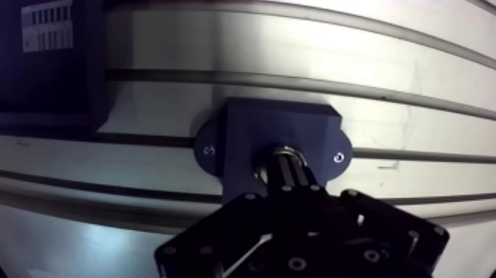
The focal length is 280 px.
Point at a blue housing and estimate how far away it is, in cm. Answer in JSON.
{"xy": [247, 126], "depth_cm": 17.9}
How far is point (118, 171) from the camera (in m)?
0.219
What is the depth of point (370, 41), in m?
0.176
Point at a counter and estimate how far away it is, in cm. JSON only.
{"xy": [413, 89], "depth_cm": 19.1}
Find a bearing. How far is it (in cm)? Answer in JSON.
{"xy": [282, 150], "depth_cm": 17.9}
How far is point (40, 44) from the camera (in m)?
0.164
